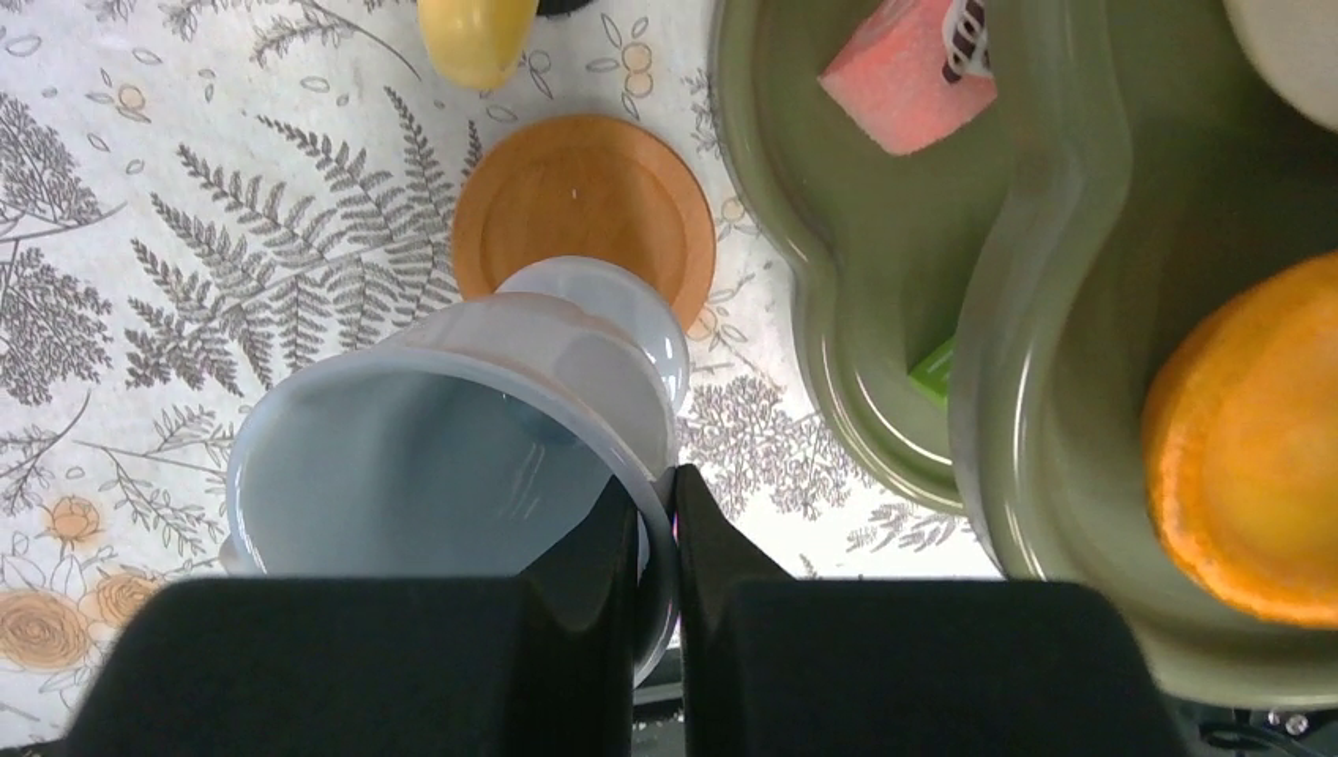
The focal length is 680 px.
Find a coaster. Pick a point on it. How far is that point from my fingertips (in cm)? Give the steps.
Where the fingertips would meet: at (662, 471), depth ≈ 14.9 cm
Coaster: at (583, 190), depth ≈ 22.9 cm
Ahead = object depth − fingertip depth = 22.9 − 14.9 = 8.0 cm
Right of the fingertips ≈ -2.8 cm
Down from the fingertips ≈ -8.5 cm
Distance = √(ahead² + right² + down²) = √(8.0² + (-2.8)² + (-8.5)²) = 12.0 cm
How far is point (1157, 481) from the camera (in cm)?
10.7
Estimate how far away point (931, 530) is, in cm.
28.2
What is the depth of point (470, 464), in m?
0.170
